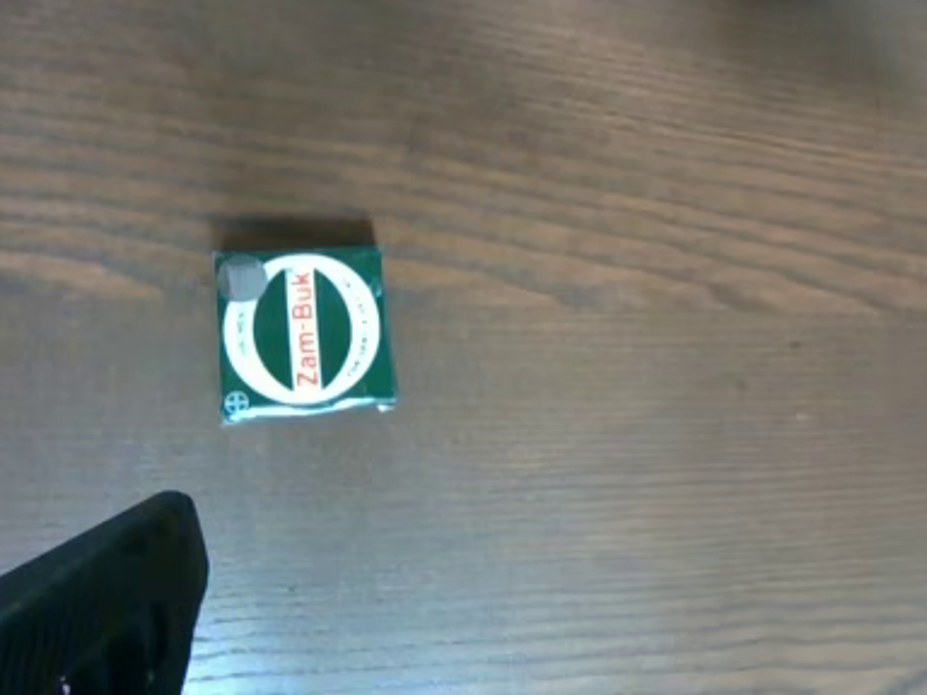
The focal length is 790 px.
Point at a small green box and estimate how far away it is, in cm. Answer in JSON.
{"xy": [300, 298], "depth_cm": 29.5}
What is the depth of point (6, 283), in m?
0.28
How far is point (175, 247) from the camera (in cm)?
30.6
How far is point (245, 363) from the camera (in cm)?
28.4
